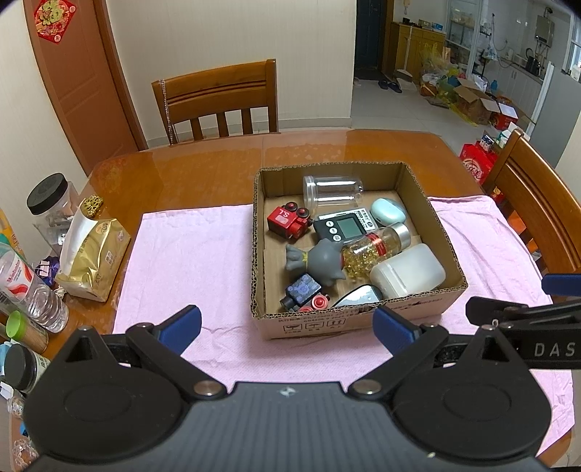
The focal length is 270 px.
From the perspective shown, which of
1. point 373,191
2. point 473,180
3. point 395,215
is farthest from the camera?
point 473,180

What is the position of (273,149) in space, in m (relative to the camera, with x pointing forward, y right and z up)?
(0.567, -0.028, 0.206)

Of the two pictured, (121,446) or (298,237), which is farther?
(298,237)

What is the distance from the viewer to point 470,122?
2.300m

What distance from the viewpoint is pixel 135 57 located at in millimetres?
1406

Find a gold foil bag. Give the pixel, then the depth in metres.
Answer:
(93, 254), 0.337 metres

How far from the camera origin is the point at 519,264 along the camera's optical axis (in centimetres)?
35.0

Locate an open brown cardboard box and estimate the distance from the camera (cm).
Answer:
[418, 192], 37.4 cm

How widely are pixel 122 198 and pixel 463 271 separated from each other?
660 millimetres

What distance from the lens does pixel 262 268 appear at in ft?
1.121

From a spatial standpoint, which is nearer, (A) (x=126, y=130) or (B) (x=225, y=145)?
(B) (x=225, y=145)

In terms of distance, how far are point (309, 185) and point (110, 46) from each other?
6.616 ft

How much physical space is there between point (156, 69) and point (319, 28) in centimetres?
120.9

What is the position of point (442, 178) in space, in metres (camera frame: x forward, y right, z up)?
(0.499, 0.331, 0.140)

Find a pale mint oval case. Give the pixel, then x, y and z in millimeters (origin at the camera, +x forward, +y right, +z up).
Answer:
(387, 214), at (384, 151, 43)

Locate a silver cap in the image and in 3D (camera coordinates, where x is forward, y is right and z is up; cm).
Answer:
(401, 235), at (33.1, 14.8, 1.0)

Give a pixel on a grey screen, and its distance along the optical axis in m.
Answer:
[345, 229], 0.373 m

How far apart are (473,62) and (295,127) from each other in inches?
112.36

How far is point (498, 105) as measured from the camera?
2070 mm

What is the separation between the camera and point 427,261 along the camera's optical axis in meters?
0.308

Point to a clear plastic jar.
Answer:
(332, 191)

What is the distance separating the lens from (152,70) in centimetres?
153.1

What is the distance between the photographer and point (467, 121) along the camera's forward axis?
7.574 ft
